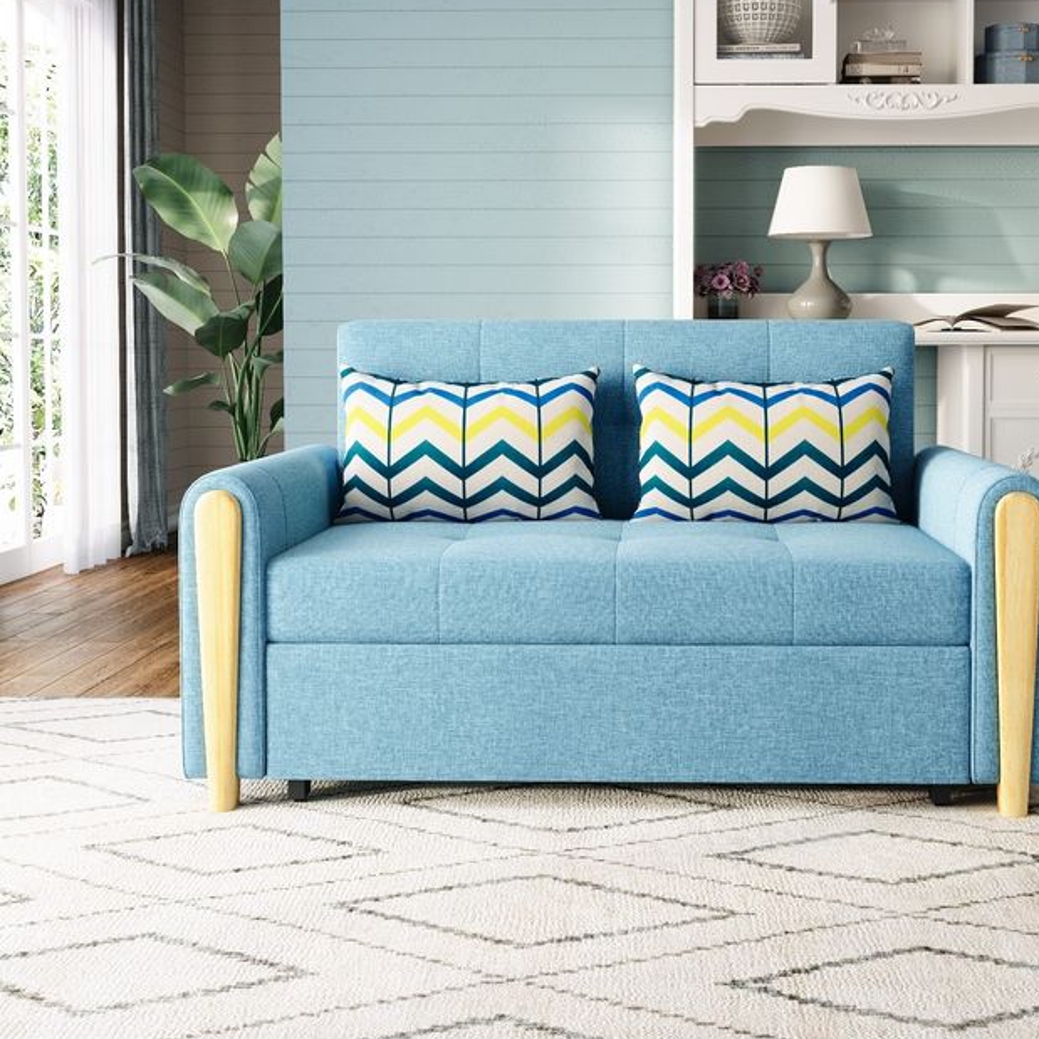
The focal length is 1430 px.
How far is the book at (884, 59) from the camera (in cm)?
439.8
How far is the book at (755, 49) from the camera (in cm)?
436.7
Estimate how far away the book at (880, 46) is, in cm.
451.6
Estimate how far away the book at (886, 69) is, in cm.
440.2
